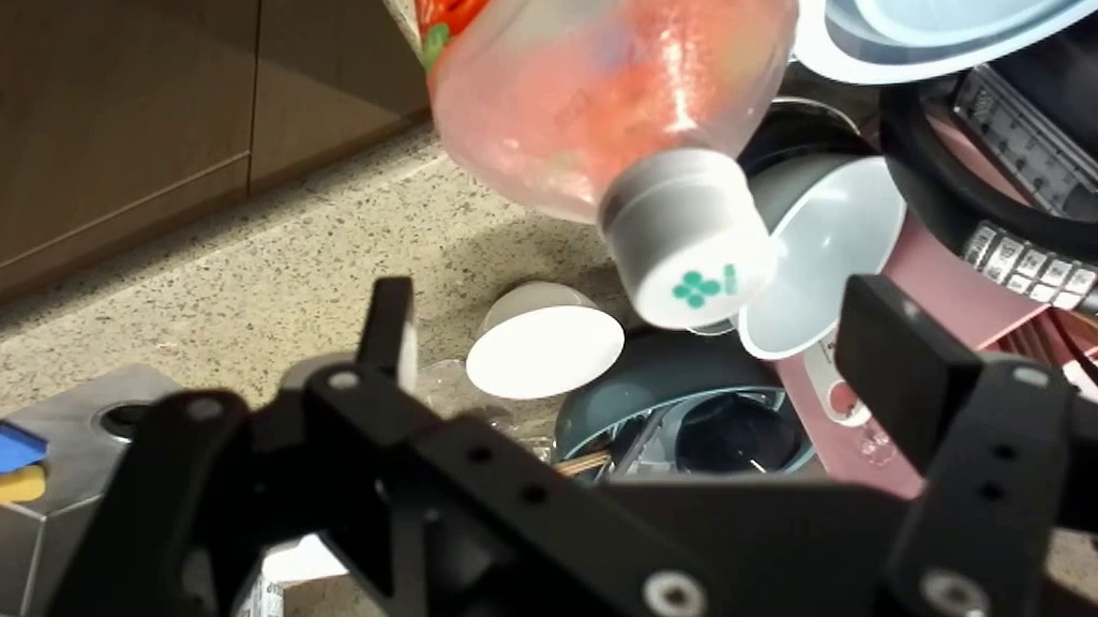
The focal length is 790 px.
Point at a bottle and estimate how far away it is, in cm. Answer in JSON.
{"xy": [616, 48], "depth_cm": 16.7}
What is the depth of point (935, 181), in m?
0.408
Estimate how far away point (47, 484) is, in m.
1.069
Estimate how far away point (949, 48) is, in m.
0.399
